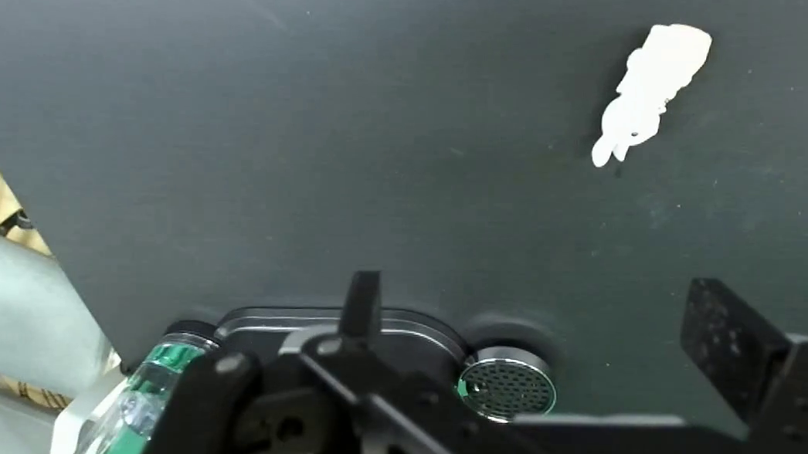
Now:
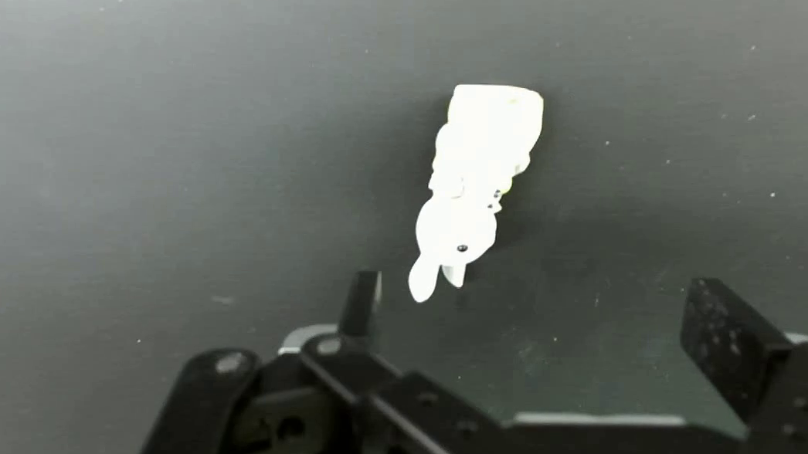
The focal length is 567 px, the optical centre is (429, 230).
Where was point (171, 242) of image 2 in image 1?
[433, 110]
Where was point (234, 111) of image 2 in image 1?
[496, 27]
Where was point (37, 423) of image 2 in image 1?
[319, 219]
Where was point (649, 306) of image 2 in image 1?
[754, 191]
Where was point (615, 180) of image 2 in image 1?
[749, 98]
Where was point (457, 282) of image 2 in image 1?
[620, 157]
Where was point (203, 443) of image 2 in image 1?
on the gripper
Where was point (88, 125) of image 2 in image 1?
[400, 28]
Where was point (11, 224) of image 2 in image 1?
[337, 87]
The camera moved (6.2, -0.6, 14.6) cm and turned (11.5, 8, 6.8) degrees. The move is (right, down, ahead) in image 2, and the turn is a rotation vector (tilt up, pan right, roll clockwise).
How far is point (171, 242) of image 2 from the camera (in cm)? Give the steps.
In image 1: (433, 110)
Lens distortion: small
With the camera's turn undone = (433, 110) rotated by (-11.5, -8, -6.8) degrees = (347, 230)
Parallax in x = 347 - 171 = 176 px
Pixels from centre = 347 - 429 = -82 px
Depth = (focal length * move right - pixels from centre * move ahead) / parallax = (567 * 6.2 - (-82) * 14.6) / 176 = (3515.4 - (-1197.2)) / 176 = 4712.6 / 176 = 26.8 cm
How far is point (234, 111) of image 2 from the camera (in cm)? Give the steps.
In image 1: (496, 27)
Lens distortion: small
With the camera's turn undone = (496, 27) rotated by (-11.5, -8, -6.8) degrees = (398, 147)
Parallax in x = 398 - 234 = 164 px
Pixels from centre = 398 - 429 = -31 px
Depth = (focal length * move right - pixels from centre * move ahead) / parallax = (567 * 6.2 - (-31) * 14.6) / 164 = (3515.4 - (-452.6)) / 164 = 3968 / 164 = 24.2 cm
